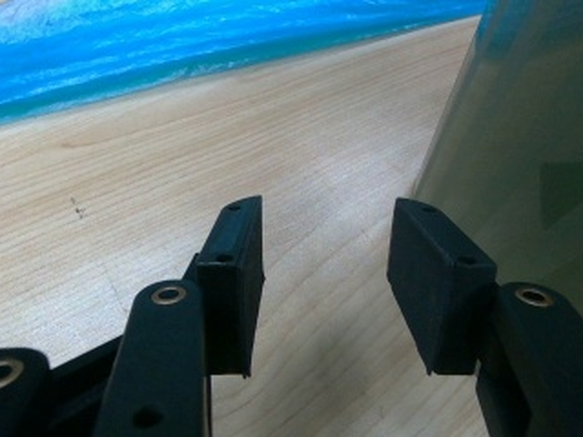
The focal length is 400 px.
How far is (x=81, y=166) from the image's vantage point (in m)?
0.178

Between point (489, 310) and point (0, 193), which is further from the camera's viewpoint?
point (0, 193)

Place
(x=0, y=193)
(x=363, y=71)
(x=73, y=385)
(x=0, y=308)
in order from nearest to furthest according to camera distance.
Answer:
(x=73, y=385), (x=0, y=308), (x=0, y=193), (x=363, y=71)

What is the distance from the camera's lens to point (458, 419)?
0.136 meters

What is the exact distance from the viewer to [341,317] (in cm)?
15.1

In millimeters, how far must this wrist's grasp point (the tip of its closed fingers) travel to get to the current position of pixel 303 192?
67

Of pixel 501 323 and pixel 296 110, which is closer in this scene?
pixel 501 323

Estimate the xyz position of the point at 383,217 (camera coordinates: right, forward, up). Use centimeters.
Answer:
(4.0, 17.3, 0.0)

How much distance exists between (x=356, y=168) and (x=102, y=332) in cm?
12.5

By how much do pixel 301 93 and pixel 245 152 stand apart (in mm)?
47

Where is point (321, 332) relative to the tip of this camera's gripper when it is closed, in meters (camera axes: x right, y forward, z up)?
(0.002, 0.035, -0.035)

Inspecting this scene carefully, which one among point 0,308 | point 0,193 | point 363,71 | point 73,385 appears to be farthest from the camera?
point 363,71

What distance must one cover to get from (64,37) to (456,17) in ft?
0.752

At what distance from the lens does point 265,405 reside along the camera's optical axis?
0.445ft

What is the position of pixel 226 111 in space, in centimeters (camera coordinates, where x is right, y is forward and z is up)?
(-3.2, 19.7, 5.3)

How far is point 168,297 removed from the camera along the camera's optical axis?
7.3 centimetres

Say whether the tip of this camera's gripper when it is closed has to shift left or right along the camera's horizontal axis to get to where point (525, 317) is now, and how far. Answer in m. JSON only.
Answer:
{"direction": "right", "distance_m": 0.028}

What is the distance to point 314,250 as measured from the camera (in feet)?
0.538

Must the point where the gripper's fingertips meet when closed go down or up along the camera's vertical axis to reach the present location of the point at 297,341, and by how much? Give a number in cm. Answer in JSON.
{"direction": "down", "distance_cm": 3.8}

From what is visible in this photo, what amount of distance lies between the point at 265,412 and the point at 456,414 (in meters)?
0.067

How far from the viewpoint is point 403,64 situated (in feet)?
0.722

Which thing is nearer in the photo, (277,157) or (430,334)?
(430,334)

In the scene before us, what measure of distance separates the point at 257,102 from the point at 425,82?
0.302 feet

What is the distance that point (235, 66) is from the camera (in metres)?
0.212

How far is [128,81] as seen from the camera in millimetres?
203

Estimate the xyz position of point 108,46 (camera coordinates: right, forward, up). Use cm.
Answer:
(-9.9, 21.3, 9.3)

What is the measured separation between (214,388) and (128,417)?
0.097 metres
